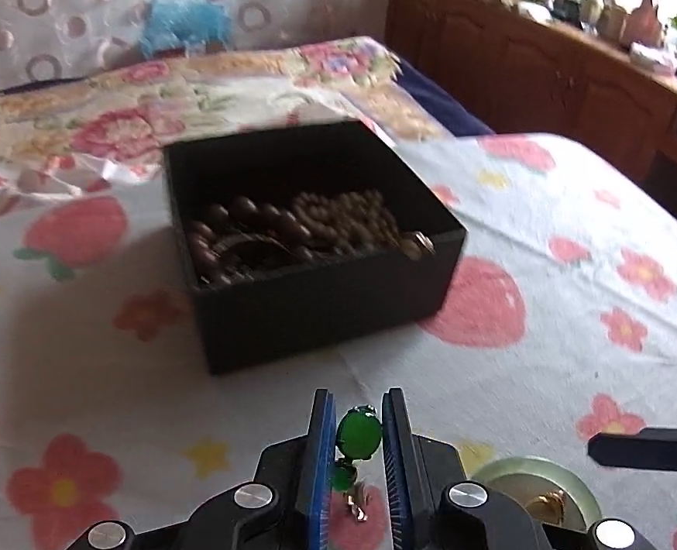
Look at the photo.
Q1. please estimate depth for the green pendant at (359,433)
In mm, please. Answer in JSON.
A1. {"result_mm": 120}

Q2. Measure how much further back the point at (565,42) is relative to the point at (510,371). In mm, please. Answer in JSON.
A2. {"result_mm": 1054}

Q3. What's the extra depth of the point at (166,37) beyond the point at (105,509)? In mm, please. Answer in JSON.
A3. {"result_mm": 1544}

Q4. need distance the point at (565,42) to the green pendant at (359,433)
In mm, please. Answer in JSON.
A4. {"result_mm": 1585}

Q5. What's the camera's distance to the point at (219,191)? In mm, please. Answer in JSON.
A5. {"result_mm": 282}

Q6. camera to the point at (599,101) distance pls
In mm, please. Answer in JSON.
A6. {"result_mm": 1238}

